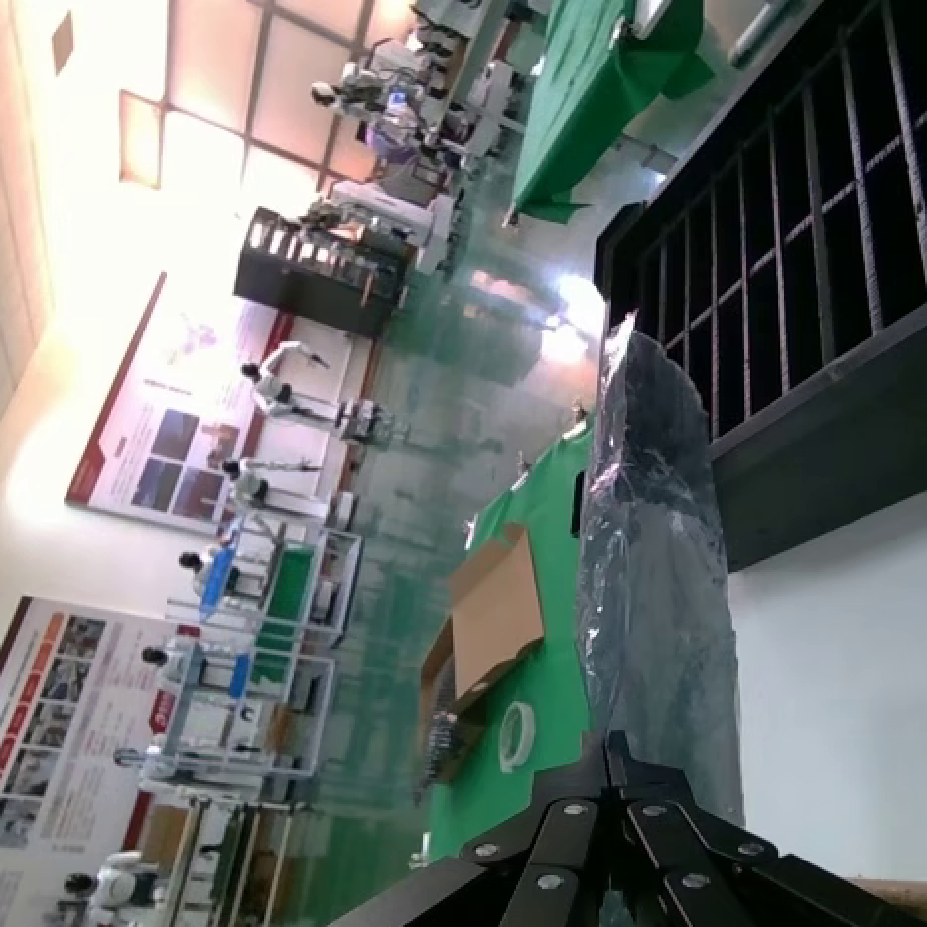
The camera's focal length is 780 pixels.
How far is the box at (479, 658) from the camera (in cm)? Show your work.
True size ≈ 33.6 cm
Endpoints: (456, 731), (523, 527)
Size in the image = √((523 − 456)² + (731 − 527)²) = 215 px
Depth = focal length × true size ÷ size in the image = 780 × 33.6 ÷ 215 = 121.9 cm
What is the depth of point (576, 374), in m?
3.394
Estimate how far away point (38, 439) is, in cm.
694.6
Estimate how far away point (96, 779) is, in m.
6.185
